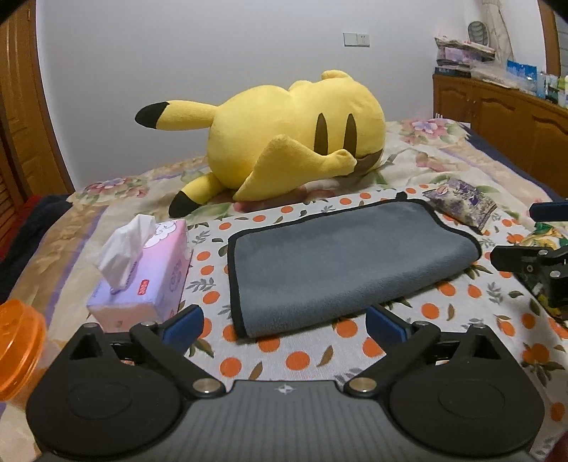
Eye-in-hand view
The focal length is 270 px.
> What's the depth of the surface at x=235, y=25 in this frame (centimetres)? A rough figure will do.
Around 107 centimetres
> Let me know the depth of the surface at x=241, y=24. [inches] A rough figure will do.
Around 42 inches
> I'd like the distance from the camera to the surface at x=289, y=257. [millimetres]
Around 318 millimetres
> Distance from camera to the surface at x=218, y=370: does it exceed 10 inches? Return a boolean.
False
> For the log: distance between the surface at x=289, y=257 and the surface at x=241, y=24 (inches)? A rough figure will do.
Around 58 inches
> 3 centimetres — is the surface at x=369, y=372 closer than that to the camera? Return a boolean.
False
